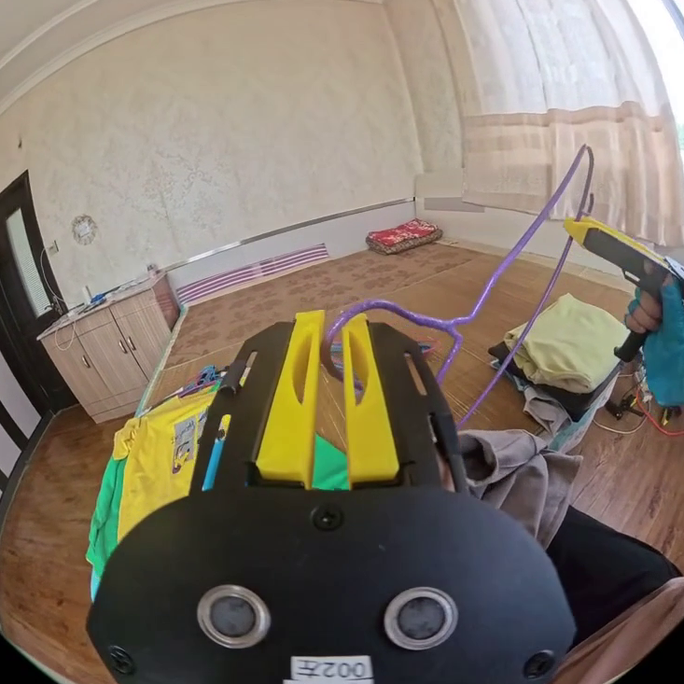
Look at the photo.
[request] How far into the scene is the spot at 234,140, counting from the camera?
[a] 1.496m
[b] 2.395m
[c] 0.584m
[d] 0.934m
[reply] a
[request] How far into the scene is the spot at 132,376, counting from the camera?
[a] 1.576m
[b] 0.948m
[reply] a
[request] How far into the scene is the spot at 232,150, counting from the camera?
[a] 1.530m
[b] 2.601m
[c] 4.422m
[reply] a
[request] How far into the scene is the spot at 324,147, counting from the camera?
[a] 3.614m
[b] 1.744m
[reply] b
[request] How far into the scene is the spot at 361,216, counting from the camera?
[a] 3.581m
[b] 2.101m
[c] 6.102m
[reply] b
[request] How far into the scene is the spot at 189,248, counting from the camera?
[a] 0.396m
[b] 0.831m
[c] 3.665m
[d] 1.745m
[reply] d
